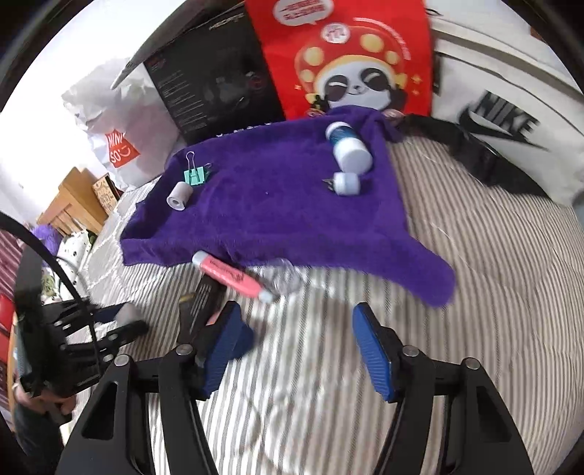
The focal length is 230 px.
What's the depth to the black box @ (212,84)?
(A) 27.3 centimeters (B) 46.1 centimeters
(A)
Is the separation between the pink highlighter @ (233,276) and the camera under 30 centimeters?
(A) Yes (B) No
(A)
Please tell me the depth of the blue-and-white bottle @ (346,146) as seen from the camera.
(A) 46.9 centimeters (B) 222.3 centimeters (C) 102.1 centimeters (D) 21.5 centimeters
(D)
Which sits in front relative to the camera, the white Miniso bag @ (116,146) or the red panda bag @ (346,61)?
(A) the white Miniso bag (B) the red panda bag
(B)
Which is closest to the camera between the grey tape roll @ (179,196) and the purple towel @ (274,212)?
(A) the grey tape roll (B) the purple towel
(B)
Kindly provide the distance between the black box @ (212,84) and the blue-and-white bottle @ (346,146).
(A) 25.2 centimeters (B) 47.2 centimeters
(A)
